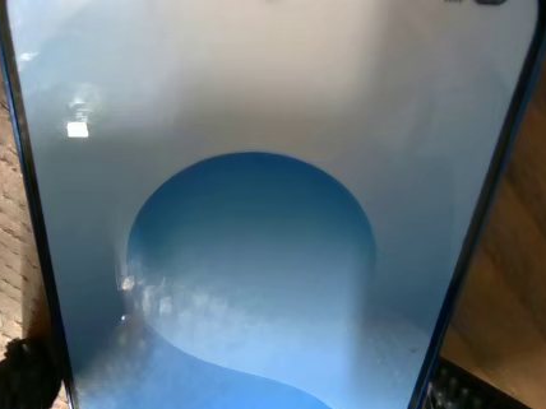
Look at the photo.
What planar nudge makes the fingers point straight at the phone, in centimeters? Digits only. Use signs: + is right and down.
0.7, -5.6
